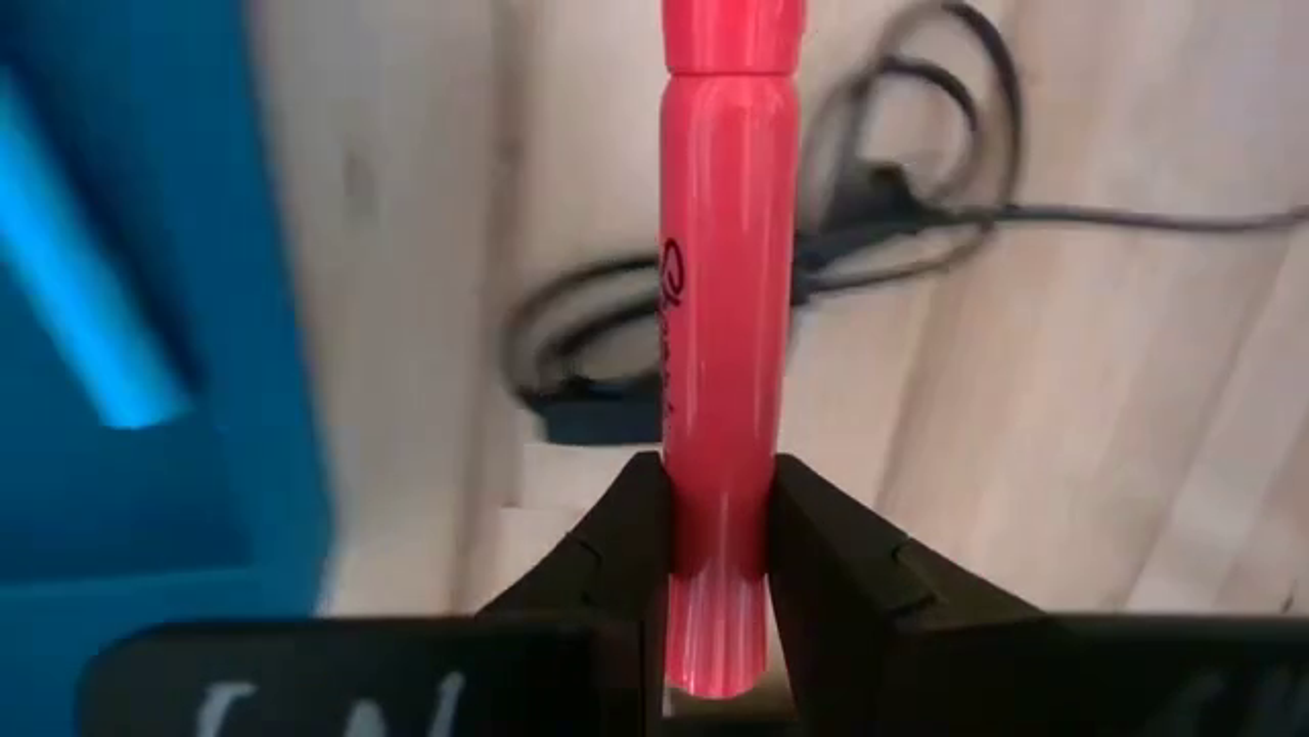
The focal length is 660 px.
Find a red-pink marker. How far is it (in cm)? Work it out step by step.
Pixel: (718, 308)
Opposite edges: (663, 348), (784, 349)
Size in pixels = √((784 − 663)² + (349 − 348)²) = 121 px
Real size ≈ 1.6 cm
Depth = focal length × real size ÷ size in pixels = 660 × 1.6 ÷ 121 = 8.7 cm
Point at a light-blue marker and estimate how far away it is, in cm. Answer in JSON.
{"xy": [84, 287], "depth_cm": 16.7}
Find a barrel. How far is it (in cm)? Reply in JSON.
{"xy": [716, 510], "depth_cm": 9.0}
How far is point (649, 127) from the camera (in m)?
0.194
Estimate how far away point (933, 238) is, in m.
0.217
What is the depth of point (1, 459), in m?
0.197
